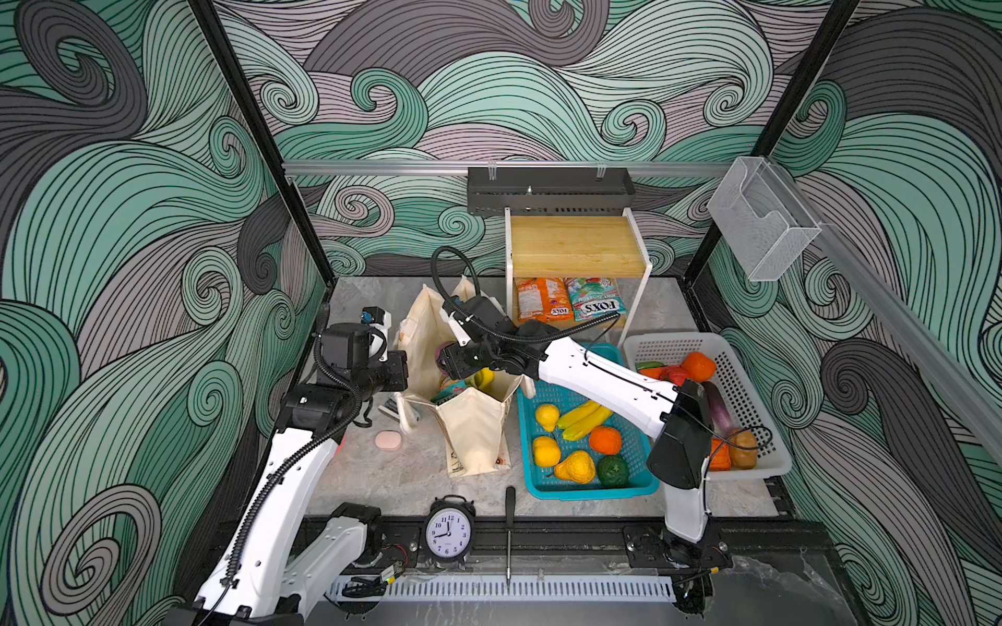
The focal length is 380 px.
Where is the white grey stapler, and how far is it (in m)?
(389, 407), 0.924 m
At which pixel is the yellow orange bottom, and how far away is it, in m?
(546, 453), 0.820 m
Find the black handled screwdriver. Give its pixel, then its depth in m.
(510, 500), 0.799 m
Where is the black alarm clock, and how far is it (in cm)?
(449, 528), 74.8 cm
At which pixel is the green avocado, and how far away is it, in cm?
(612, 472), 79.0 cm
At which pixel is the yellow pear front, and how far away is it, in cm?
(579, 467), 79.4 cm
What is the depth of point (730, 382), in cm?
91.7
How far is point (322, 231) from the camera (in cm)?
113.3
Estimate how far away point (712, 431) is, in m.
0.52
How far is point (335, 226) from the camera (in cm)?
112.6
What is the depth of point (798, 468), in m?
0.84
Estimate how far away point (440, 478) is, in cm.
84.0
